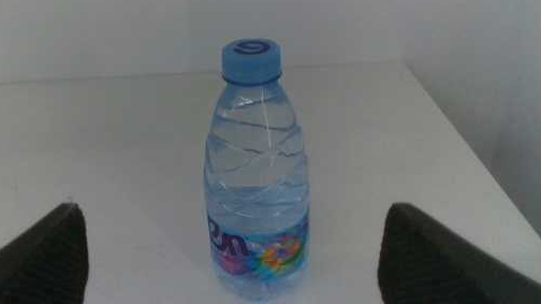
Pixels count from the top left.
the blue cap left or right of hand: right
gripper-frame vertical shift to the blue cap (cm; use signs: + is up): 0.6
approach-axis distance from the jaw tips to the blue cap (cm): 13.7
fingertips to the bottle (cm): 14.8
